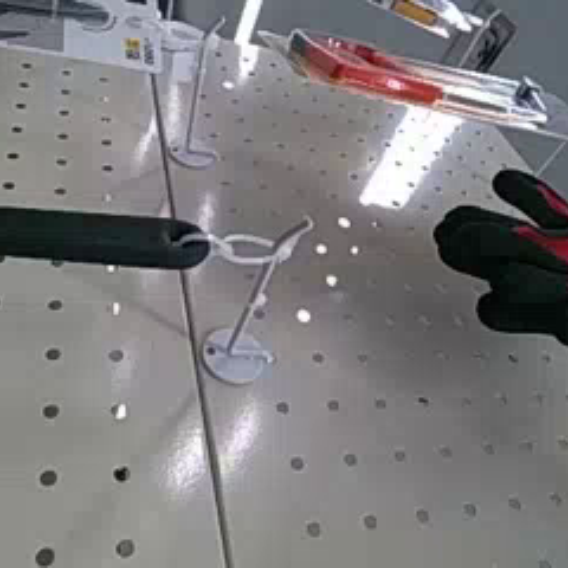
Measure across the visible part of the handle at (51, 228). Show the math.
True size ~ 1.7 cm
Endpoints: (48, 260), (53, 210)
Size in the image = sqrt((53 - 48)**2 + (260 - 210)**2) = 50 px
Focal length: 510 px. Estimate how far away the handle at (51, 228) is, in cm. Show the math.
Distance from the camera = focal length * true size / size in the image = 510 * 1.7 / 50 = 17.3 cm
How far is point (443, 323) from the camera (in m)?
0.338
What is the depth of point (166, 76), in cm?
44.0
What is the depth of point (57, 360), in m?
0.236
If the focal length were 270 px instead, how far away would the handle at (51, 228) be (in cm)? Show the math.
Distance from the camera = focal length * true size / size in the image = 270 * 1.7 / 50 = 9.2 cm
